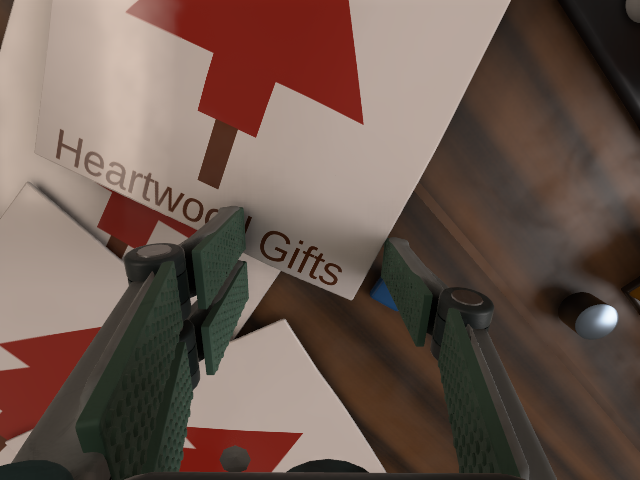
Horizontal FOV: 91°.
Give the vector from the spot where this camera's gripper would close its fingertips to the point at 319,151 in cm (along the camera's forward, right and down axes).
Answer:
(-0.4, 0.3, -6.5)

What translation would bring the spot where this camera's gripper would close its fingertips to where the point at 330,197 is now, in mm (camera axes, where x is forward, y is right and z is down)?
(4, 9, -41)

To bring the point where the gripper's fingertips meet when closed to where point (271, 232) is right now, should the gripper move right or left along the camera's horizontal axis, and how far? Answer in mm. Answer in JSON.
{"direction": "left", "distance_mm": 26}

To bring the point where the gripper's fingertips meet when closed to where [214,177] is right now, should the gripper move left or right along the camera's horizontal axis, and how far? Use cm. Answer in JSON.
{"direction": "left", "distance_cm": 5.8}

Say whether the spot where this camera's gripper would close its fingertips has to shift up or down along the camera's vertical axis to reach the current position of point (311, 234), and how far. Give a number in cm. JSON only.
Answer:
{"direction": "up", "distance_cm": 2.0}

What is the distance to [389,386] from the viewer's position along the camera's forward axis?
0.870 feet

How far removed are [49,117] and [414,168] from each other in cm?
21.4

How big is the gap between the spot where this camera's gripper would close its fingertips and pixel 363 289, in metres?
0.075

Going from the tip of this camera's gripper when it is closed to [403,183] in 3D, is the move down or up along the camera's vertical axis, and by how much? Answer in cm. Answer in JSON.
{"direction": "up", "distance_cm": 4.9}

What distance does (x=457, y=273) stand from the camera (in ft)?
0.759

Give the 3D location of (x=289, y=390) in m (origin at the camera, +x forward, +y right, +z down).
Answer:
(0.259, -0.025, 0.123)

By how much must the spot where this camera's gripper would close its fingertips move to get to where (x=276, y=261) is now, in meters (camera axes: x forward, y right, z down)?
(0.017, -0.023, -0.004)

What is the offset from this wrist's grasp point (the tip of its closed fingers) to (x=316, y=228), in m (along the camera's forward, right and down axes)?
(0.010, 0.001, -0.024)

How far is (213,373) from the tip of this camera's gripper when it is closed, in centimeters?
7.0

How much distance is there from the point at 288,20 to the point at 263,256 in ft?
0.411

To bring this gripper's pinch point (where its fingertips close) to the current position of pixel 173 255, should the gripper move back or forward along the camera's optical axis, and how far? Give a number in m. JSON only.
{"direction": "back", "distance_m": 0.062}

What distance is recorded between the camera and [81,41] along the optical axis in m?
0.172

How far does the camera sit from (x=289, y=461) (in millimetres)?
290

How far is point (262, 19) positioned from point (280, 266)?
0.430 ft

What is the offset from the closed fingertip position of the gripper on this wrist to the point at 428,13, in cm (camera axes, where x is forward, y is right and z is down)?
(-1.6, 5.7, -13.1)
